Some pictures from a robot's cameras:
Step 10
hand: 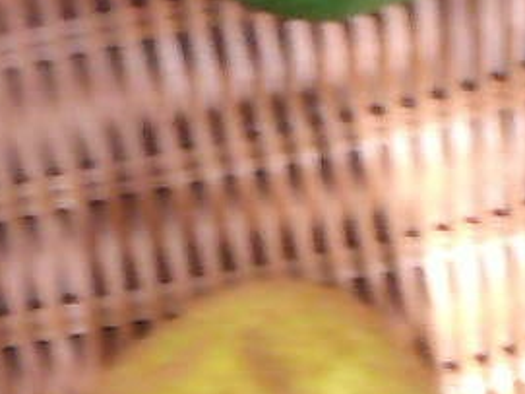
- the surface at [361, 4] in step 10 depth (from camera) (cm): 11.6
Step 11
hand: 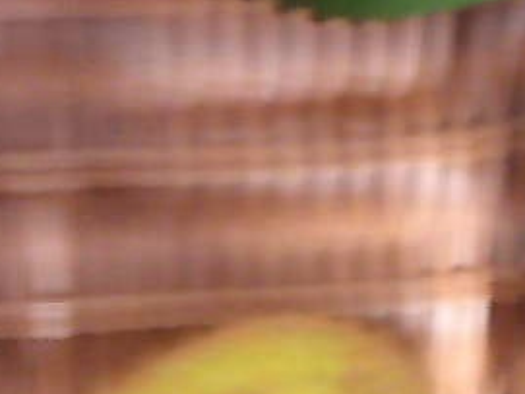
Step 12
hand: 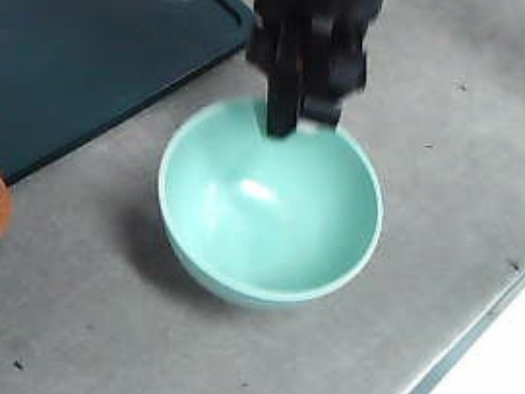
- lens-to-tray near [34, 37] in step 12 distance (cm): 61.1
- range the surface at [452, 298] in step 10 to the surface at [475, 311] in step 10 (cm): 0.5
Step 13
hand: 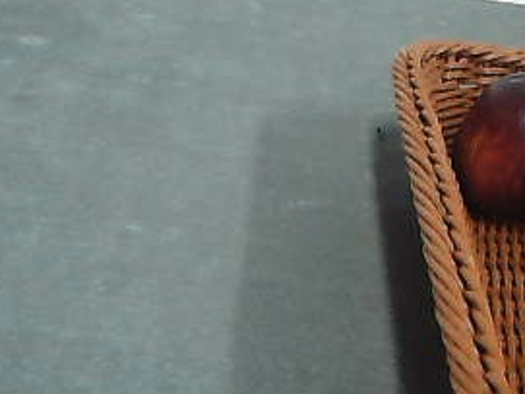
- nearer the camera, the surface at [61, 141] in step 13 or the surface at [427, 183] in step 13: surface at [427, 183] in step 13
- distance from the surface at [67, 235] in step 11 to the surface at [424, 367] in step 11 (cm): 5.8
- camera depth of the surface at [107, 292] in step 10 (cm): 15.0
